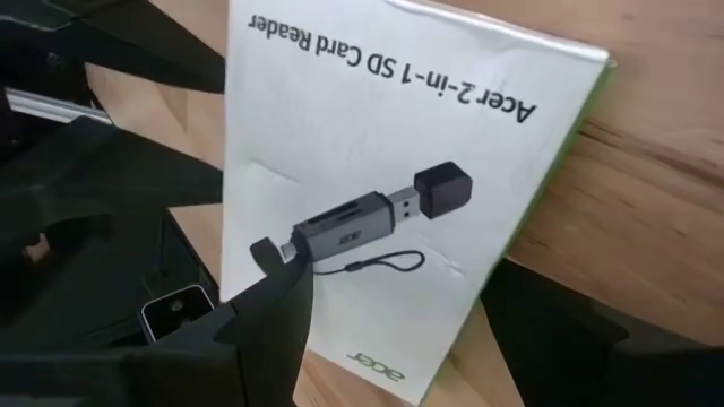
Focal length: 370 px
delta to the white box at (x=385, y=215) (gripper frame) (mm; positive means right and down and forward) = (-7, -20, -9)
